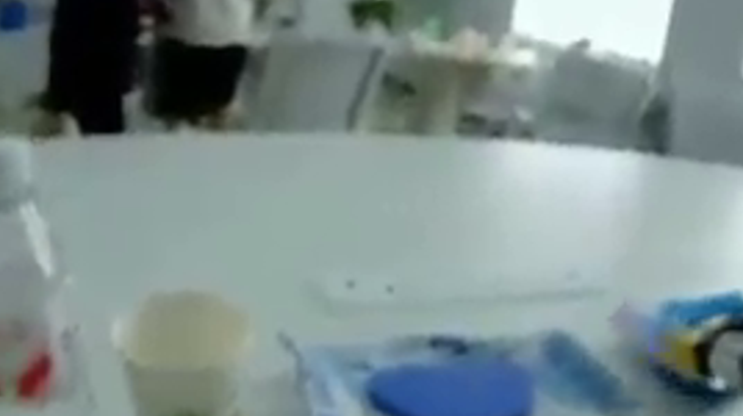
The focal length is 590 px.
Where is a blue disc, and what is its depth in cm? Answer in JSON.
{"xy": [464, 397], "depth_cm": 35.8}
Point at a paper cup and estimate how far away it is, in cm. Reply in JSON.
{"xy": [178, 342], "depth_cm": 28.8}
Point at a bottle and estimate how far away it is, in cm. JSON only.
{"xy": [31, 375], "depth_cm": 21.4}
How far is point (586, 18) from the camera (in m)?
3.609
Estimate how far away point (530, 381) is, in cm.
38.3
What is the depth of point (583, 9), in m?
3.622
